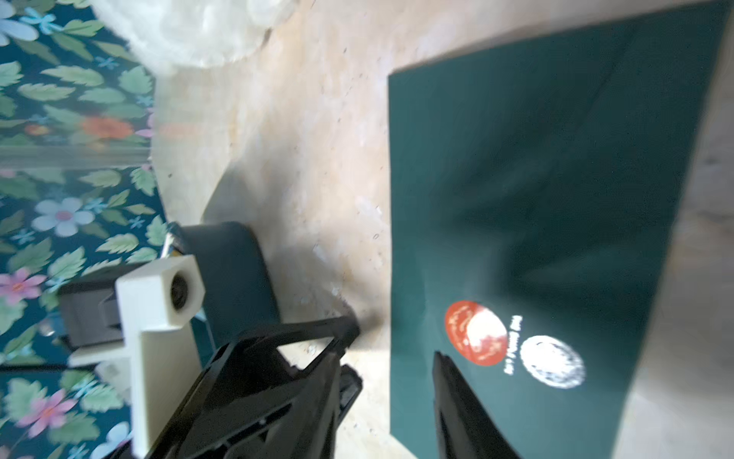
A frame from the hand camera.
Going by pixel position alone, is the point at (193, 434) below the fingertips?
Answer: yes
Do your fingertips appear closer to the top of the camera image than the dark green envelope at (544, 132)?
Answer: no
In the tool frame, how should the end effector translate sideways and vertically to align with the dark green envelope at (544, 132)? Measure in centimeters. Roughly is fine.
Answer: right: 6 cm and up: 7 cm
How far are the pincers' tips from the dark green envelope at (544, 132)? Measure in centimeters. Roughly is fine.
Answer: 10 cm
